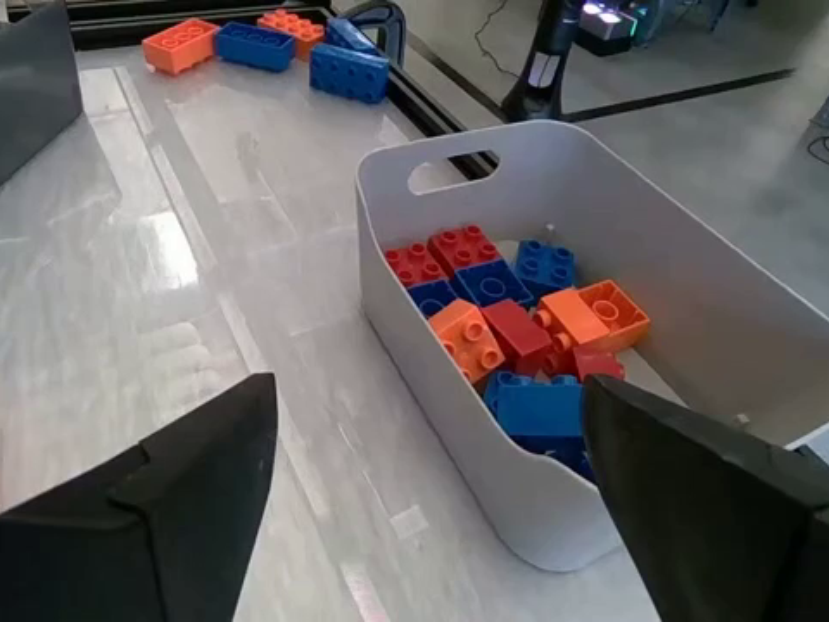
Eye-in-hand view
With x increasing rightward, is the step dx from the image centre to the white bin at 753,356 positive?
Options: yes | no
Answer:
yes
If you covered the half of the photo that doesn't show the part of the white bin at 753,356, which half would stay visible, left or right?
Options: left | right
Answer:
right
